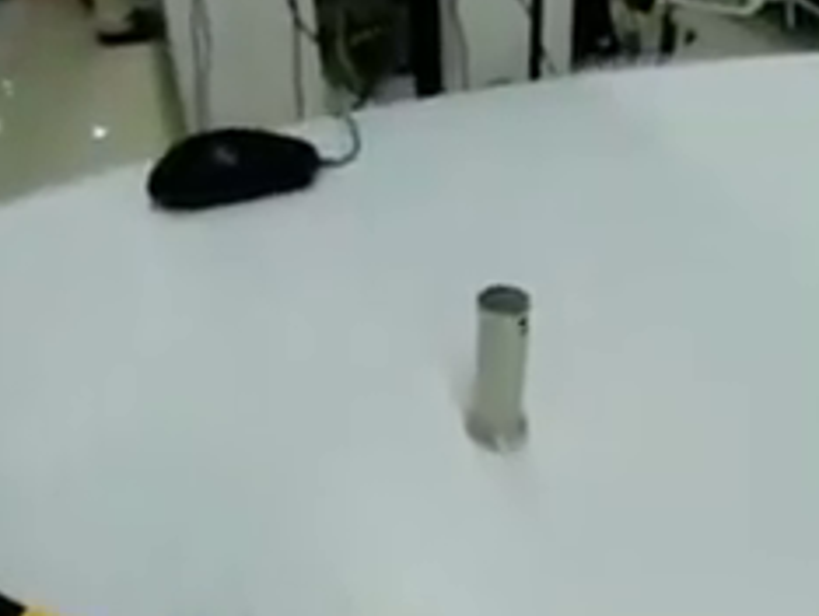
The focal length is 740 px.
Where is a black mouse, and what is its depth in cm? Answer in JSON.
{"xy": [236, 166], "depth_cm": 44.3}
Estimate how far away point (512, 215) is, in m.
0.421
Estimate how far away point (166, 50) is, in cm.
313.0
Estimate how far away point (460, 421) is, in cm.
30.1
